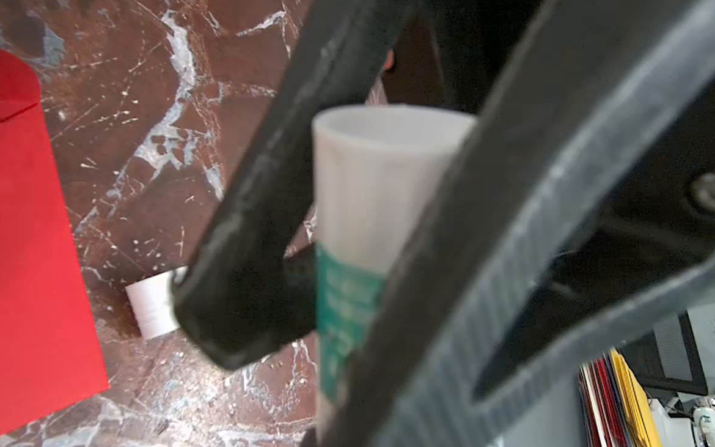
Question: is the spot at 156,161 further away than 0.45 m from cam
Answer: No

